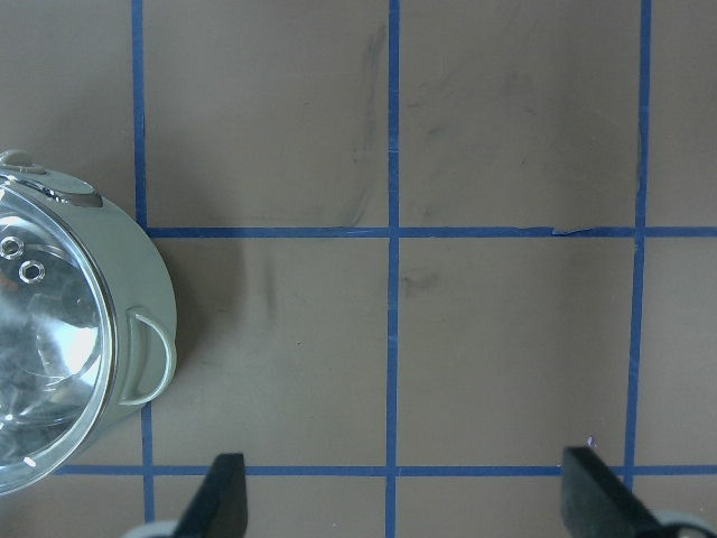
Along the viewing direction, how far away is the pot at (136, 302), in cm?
40.5 centimeters

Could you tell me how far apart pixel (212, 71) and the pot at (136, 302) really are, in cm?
23.2 centimeters

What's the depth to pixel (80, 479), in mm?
521 millimeters

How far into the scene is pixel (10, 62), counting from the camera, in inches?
19.3 inches

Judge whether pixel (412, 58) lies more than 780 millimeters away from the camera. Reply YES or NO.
NO

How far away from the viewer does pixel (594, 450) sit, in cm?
51.6 centimeters

